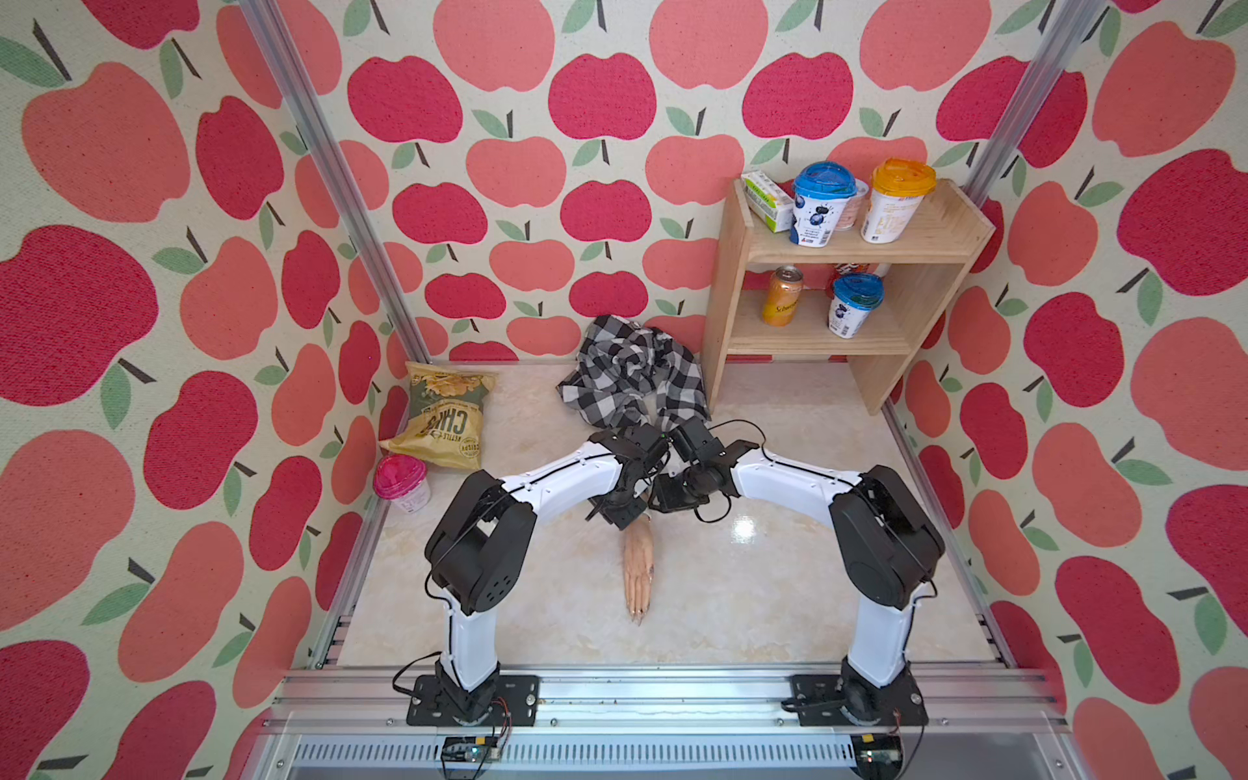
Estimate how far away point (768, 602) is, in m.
0.857
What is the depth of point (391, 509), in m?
0.975
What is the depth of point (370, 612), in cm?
84.8
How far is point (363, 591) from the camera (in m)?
0.875
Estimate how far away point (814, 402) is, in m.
1.163
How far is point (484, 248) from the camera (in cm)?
102.2
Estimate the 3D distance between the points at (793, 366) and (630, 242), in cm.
54.4
